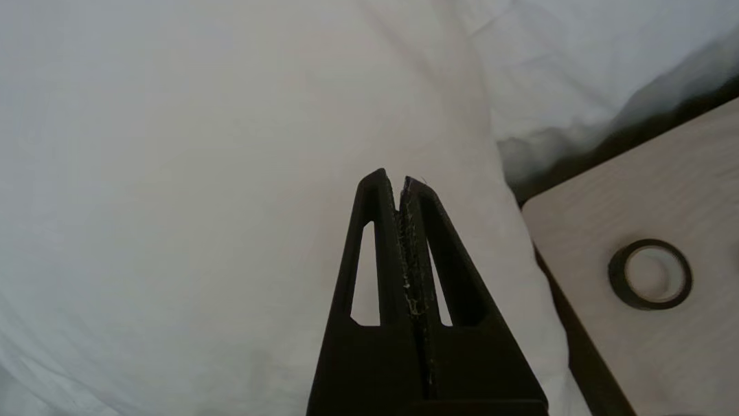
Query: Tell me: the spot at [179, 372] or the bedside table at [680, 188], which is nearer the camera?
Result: The spot at [179, 372].
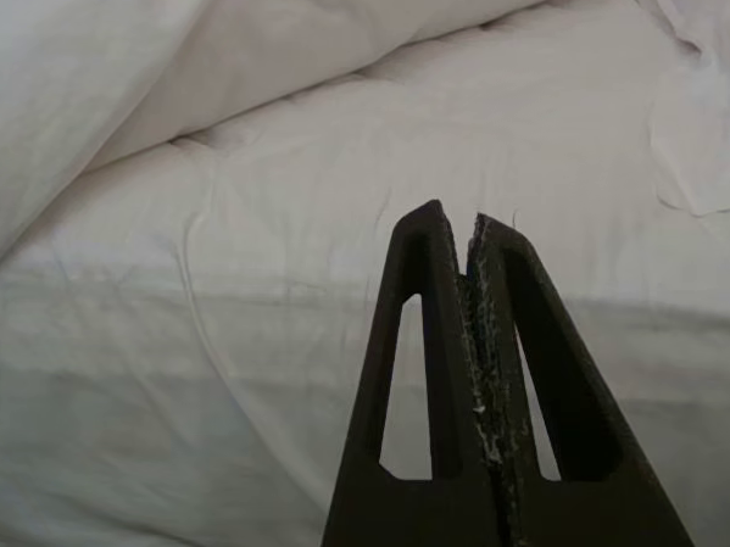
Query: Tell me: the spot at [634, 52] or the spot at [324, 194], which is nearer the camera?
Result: The spot at [324, 194].
